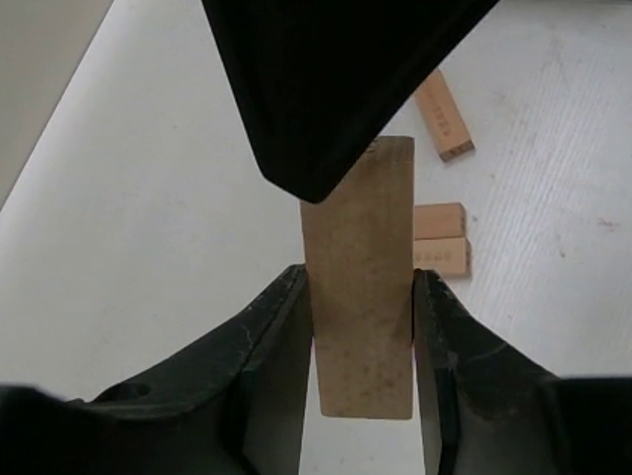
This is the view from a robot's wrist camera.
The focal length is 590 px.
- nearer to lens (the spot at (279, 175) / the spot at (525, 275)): the spot at (279, 175)
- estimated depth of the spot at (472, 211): 397 mm
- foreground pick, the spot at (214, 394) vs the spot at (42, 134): the spot at (214, 394)
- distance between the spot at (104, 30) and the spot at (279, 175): 598 mm
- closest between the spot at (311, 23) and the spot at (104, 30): the spot at (311, 23)
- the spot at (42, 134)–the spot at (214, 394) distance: 617 mm
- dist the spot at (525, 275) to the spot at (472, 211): 57 mm
